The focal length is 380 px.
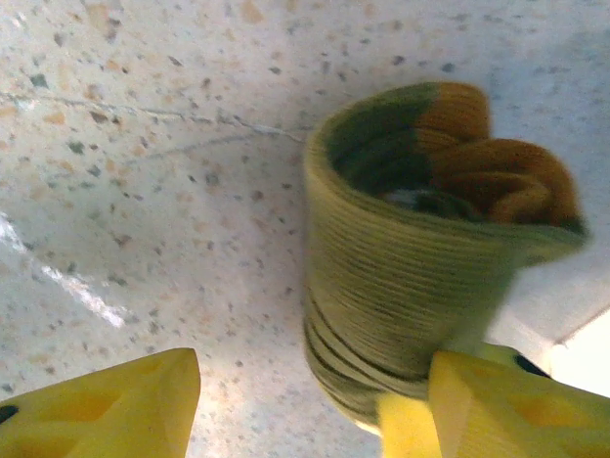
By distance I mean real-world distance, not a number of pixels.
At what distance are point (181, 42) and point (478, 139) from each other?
83mm

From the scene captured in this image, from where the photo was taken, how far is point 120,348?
115 millimetres

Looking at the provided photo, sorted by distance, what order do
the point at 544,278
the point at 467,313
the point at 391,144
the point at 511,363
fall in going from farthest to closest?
the point at 544,278 > the point at 511,363 > the point at 391,144 > the point at 467,313

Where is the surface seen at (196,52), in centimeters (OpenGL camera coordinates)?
(-2.3, 3.8, -8.1)

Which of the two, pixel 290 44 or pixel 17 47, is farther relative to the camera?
pixel 290 44

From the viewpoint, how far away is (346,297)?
0.287 ft

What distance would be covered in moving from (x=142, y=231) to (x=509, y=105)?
127 mm

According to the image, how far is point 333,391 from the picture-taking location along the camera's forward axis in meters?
0.118

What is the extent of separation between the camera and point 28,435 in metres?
0.058

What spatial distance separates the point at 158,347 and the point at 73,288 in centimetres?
3.5

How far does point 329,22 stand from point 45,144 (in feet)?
0.225

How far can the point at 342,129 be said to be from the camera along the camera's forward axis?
0.094 meters

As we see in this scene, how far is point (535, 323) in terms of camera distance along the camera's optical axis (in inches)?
10.17

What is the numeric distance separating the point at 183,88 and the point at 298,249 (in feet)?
0.200

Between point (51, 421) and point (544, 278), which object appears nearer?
point (51, 421)

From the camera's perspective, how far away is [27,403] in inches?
2.58

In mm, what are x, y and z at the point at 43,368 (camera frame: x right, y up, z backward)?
(-74, -39, -107)

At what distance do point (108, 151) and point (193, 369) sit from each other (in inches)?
2.11

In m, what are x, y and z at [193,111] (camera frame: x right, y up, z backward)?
(-0.026, 0.027, -0.087)

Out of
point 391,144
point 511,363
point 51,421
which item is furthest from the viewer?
point 511,363

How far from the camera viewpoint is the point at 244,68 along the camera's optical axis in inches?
3.44

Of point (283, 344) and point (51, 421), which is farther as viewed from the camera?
point (283, 344)

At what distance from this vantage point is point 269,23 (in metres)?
0.085
